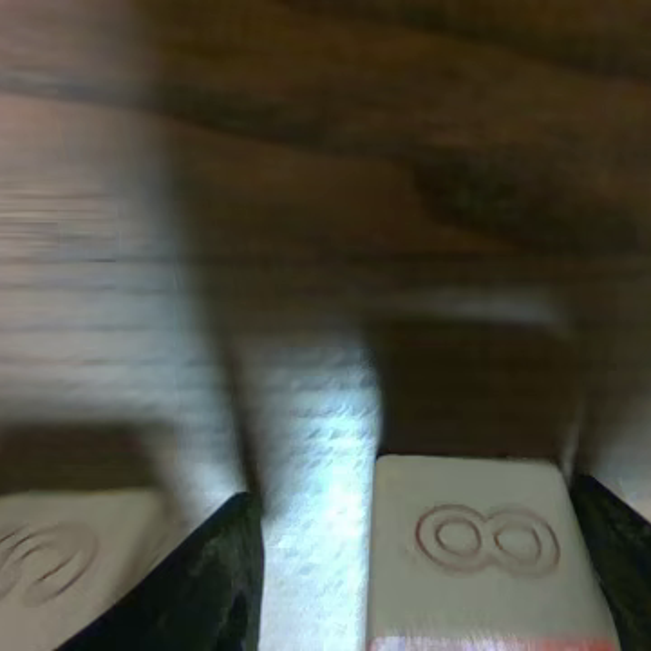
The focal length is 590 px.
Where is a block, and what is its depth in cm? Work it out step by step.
Pixel: (483, 584)
Opposite edges: (371, 553), (586, 553)
Size in pixels = 586 - 371 = 215 px
Physical size ≈ 2.8 cm
Depth = focal length * physical size / size in pixels = 590 * 2.8 / 215 = 7.7 cm
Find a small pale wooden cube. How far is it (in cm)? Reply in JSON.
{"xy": [56, 550], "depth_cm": 8.8}
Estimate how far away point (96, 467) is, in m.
0.095
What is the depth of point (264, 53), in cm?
6.6
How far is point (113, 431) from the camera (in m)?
0.091
